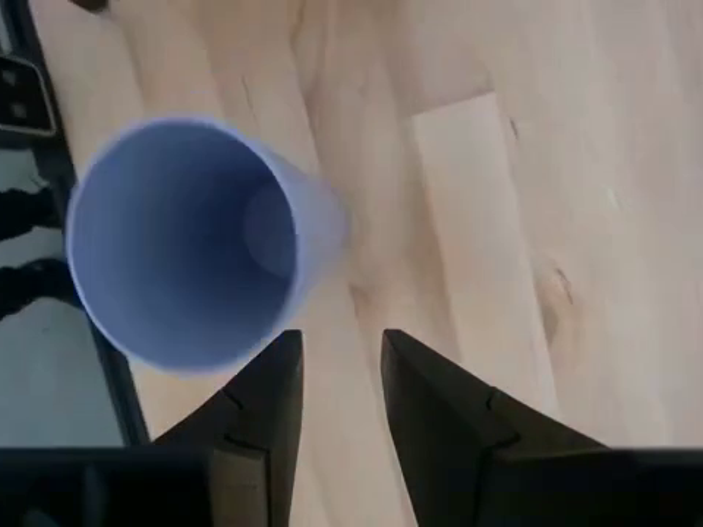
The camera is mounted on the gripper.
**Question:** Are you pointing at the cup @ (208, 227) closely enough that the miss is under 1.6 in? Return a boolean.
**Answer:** False

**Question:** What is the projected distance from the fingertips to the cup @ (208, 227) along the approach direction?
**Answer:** Approximately 11.4 cm

